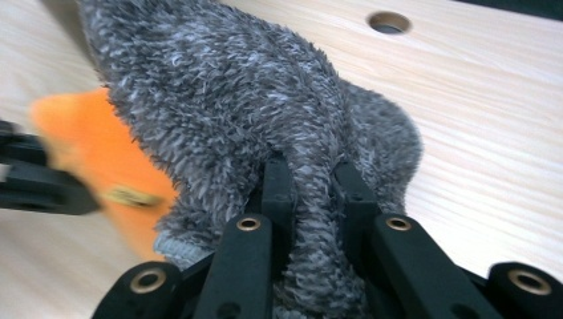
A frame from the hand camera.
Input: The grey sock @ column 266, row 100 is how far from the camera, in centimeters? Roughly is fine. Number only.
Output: 10
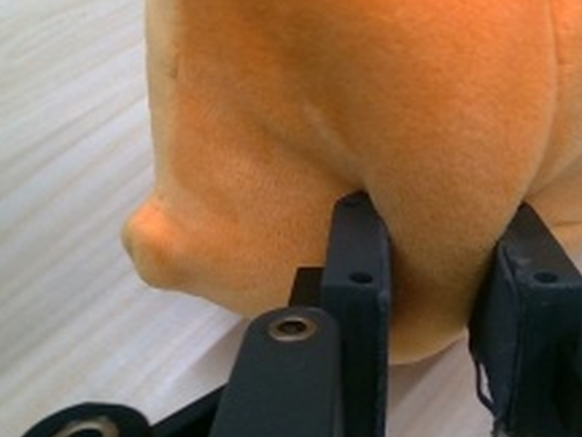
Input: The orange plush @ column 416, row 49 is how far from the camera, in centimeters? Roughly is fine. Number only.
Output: 9
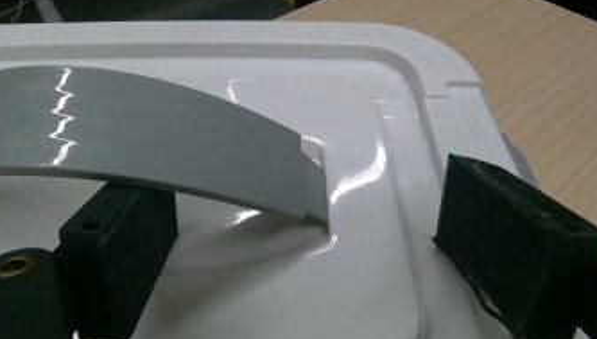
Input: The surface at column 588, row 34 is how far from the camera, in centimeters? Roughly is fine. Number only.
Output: 39
